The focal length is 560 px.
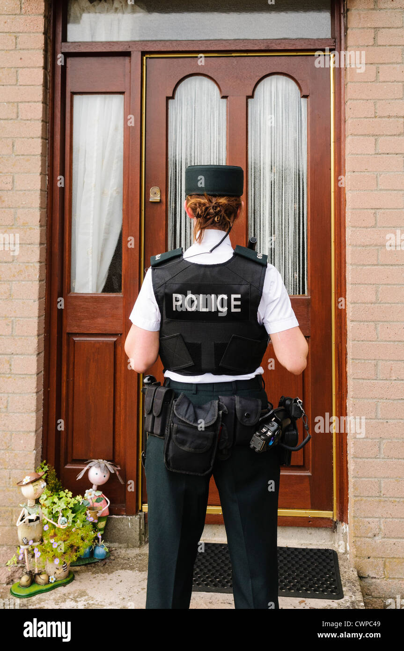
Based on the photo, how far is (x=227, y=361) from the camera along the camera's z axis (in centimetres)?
213

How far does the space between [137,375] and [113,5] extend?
234 cm

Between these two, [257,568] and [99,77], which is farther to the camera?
[99,77]

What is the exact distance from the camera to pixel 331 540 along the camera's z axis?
3.47 m

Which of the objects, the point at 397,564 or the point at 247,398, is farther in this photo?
the point at 397,564

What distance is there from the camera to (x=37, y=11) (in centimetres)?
338

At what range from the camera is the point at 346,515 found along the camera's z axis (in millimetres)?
3369

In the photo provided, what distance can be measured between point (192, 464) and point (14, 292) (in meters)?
1.86

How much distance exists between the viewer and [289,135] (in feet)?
11.6

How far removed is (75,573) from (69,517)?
348mm

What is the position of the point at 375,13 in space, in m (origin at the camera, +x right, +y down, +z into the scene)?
(0.99, -1.78, 3.22)

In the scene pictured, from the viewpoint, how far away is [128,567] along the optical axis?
10.7 feet

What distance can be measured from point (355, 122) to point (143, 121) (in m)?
1.29

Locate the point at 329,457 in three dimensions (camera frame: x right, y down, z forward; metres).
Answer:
(0.79, 0.81, 3.48)

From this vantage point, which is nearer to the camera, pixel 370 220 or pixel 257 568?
pixel 257 568

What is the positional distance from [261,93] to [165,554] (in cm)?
276

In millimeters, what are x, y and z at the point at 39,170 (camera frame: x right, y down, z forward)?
(-976, -927, 3379)

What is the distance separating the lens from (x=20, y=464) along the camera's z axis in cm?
336

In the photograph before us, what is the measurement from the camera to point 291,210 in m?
3.55

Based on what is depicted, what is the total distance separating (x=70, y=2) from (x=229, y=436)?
9.98 ft

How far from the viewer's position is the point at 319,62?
3.46 m
